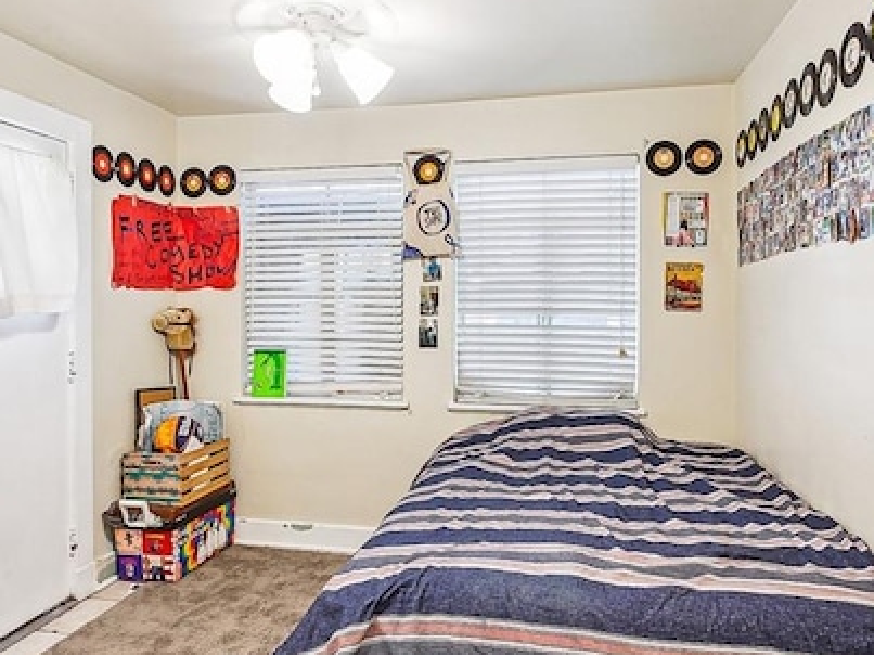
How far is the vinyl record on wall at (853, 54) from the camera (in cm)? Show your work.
Opposite edges: (853, 23), (853, 86)
Real span ≈ 19.2 cm
Apparent span = 86 - 23 = 63 px
Focal length ≈ 670 px
Depth = focal length × real span / apparent span = 670 × 19.2 / 63 = 204.2 cm
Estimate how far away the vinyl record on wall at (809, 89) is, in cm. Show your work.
Opposite edges: (809, 63), (807, 116)
Real span ≈ 18.8 cm
Apparent span = √((809 - 807)² + (116 - 63)²) = 53 px
Depth = focal length × real span / apparent span = 670 × 18.8 / 53 = 237.7 cm
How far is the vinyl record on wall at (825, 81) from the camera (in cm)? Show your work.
Opposite edges: (831, 48), (824, 107)
Real span ≈ 19.8 cm
Apparent span = √((831 - 824)² + (107 - 48)²) = 59 px
Depth = focal length × real span / apparent span = 670 × 19.8 / 59 = 224.8 cm
